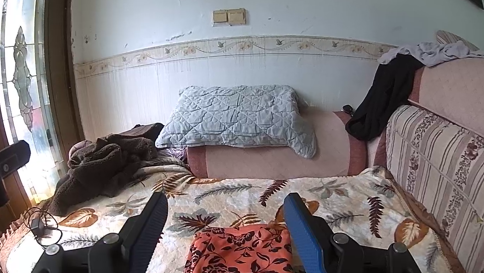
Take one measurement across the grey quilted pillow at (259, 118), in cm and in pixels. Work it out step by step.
Real size ≈ 58.0 cm
Edge pixels: (172, 113), (307, 122)
Apparent size = sqrt((307 - 172)^2 + (122 - 113)^2) = 135 px
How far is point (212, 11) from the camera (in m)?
1.014
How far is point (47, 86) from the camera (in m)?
0.963
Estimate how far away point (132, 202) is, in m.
0.717
